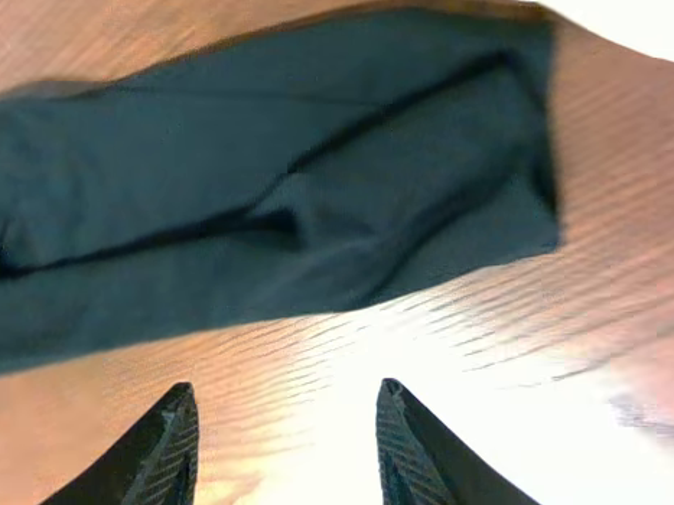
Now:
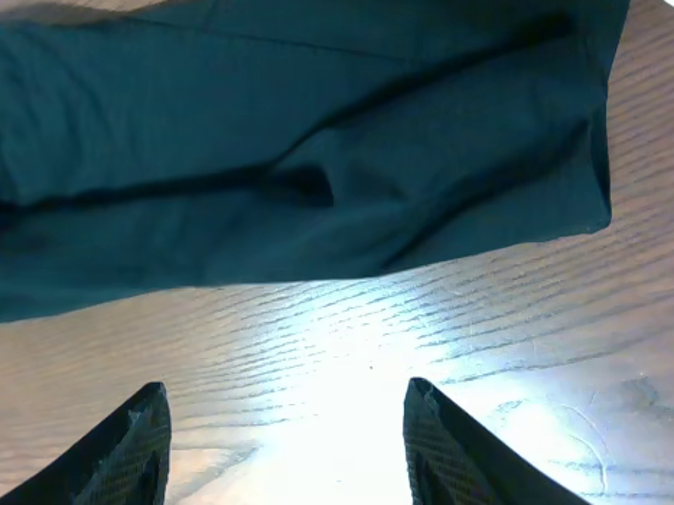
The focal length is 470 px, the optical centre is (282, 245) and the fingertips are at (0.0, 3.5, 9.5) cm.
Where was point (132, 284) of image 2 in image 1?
[140, 331]
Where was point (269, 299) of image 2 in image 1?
[263, 332]
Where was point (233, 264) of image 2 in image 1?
[228, 308]
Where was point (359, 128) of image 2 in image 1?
[320, 170]
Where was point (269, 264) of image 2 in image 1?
[261, 304]
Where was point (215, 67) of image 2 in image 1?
[193, 122]
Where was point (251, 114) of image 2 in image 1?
[227, 164]
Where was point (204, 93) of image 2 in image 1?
[185, 147]
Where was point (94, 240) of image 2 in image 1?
[102, 290]
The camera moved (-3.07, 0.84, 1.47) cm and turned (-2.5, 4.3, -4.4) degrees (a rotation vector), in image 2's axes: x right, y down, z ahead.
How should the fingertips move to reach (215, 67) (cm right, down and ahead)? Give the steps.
Same point in image 1: (193, 122)
Lens distortion: small
Corrected for the turn = (193, 122) rotated by (2.5, -4.3, 4.4) degrees = (165, 89)
Shift in x = 165 - 215 = -50 px
Pixels from centre = 165 - 282 = -117 px
Depth = (focal length × move right - pixels from centre × move ahead) / shift = (470 × (-3.07) - (-117) × 1.47) / (-50) = (-1442.9 - (-171.99)) / (-50) = -1270.91 / (-50) = 25.4 cm
Right of the camera = (x - centre x) × depth / focal length = (215 - 282) × 25.4 / 470 = -3.6 cm
Down from the camera = (y - centre y) × depth / focal length = (67 - 245) × 25.4 / 470 = -9.6 cm
Offset = (right, down, depth) - fingertips = (-3.6, -9.6, 25.4) - (0.0, 3.5, 9.5) = (-3.6, -13.1, 15.9) cm
Between the fingers? no
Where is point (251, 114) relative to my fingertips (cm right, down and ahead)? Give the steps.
Same point in image 1: (227, 164)
Lens distortion: small
Corrected for the turn = (227, 164) rotated by (2.5, -4.3, 4.4) degrees = (198, 136)
Shift in x = 198 - 251 = -53 px
Pixels from centre = 198 - 282 = -84 px
Depth = (focal length × move right - pixels from centre × move ahead) / shift = (470 × (-3.07) - (-84) × 1.47) / (-53) = (-1442.9 - (-123.48)) / (-53) = -1319.42 / (-53) = 24.9 cm
Right of the camera = (x - centre x) × depth / focal length = (251 - 282) × 24.9 / 470 = -1.6 cm
Down from the camera = (y - centre y) × depth / focal length = (114 - 245) × 24.9 / 470 = -6.9 cm
Offset = (right, down, depth) - fingertips = (-1.6, -6.9, 24.9) - (0.0, 3.5, 9.5) = (-1.6, -10.4, 15.4) cm
Between the fingers? no
